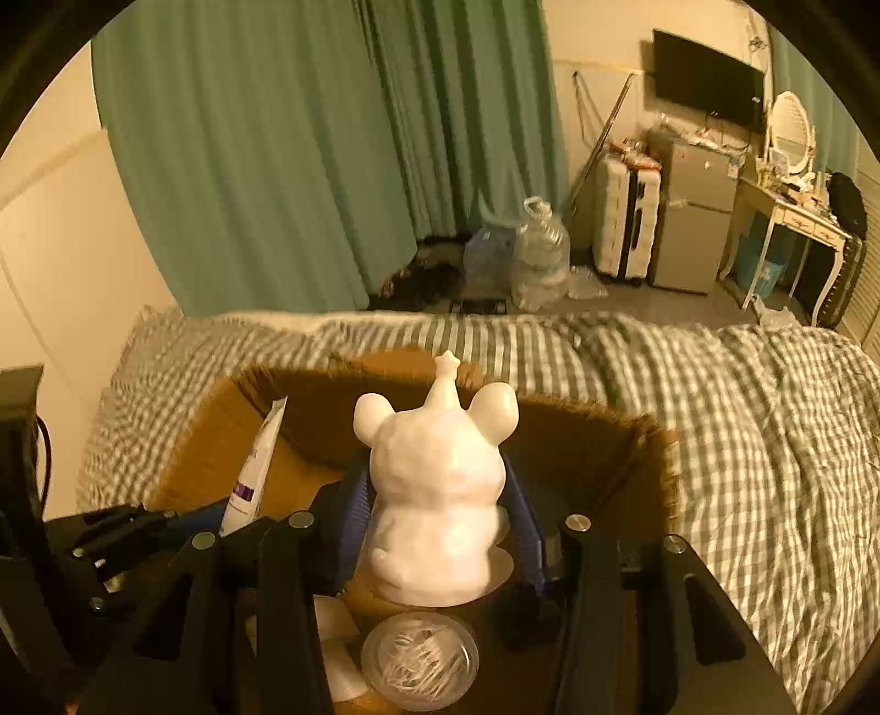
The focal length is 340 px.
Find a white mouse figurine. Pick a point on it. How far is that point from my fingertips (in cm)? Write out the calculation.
Where the fingertips would meet: at (441, 456), depth ~ 12.9 cm
White mouse figurine: at (438, 495), depth ~ 8.8 cm
Forward = object depth - fingertip depth = 8.8 - 12.9 = -4.1 cm
Right of the fingertips ~ -0.1 cm
Down from the fingertips ~ 0.0 cm
Total distance = sqrt(forward**2 + right**2 + down**2) = sqrt((-4.1)**2 + (-0.1)**2 + 0.0**2) = 4.1 cm
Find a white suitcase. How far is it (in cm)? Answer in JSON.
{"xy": [627, 220], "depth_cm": 134.5}
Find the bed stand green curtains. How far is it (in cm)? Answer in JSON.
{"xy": [264, 154], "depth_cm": 83.8}
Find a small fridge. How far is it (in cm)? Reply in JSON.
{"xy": [696, 215], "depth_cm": 116.9}
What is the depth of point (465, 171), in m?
1.742
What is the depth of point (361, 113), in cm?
127.9
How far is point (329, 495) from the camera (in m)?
0.085
